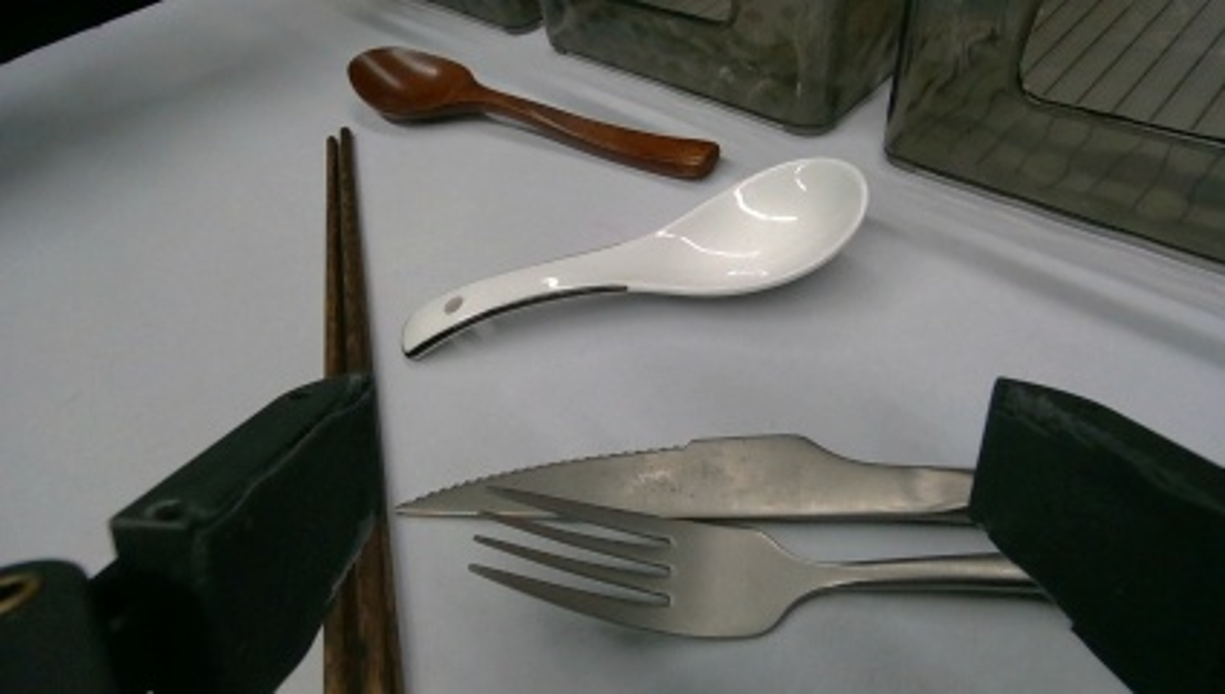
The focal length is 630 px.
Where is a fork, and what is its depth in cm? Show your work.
Location: (720, 582)
Edge pixels: (746, 635), (760, 534)
Span in the image = √((760 - 746)² + (635 - 534)²) = 102 px
True span ≈ 2.0 cm
Depth = focal length × true span / span in the image = 630 × 2.0 / 102 = 12.4 cm
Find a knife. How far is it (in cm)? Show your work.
Location: (767, 478)
Edge pixels: (684, 516), (685, 446)
Span in the image = √((685 - 684)² + (516 - 446)²) = 70 px
True span ≈ 1.6 cm
Depth = focal length × true span / span in the image = 630 × 1.6 / 70 = 14.4 cm
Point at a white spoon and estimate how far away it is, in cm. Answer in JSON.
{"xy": [772, 226], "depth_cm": 17.3}
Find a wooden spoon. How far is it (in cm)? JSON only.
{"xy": [414, 85], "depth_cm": 26.1}
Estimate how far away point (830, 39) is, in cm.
19.3
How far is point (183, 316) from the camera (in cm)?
21.5
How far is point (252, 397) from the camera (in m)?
0.183
